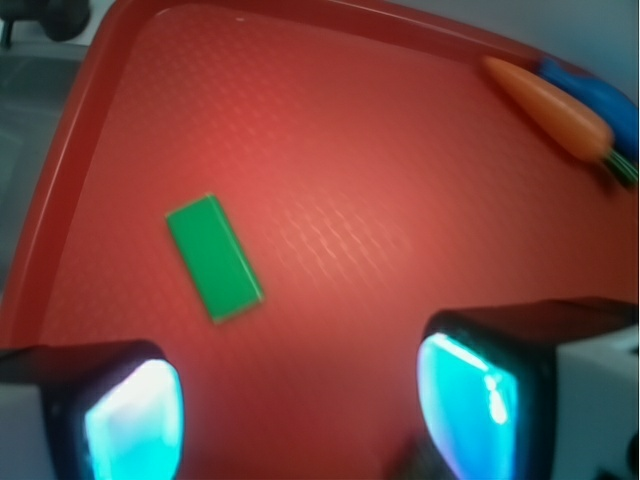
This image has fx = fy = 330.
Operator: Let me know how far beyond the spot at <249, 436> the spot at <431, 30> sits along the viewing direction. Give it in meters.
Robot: 0.037m
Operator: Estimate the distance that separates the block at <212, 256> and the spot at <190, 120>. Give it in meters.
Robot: 0.089m
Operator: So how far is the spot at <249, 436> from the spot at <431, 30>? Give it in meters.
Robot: 0.286m
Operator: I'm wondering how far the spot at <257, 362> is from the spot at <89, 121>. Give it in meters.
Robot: 0.178m
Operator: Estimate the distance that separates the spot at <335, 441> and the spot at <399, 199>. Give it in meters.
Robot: 0.149m
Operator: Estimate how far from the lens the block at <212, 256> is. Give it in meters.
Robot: 0.186m
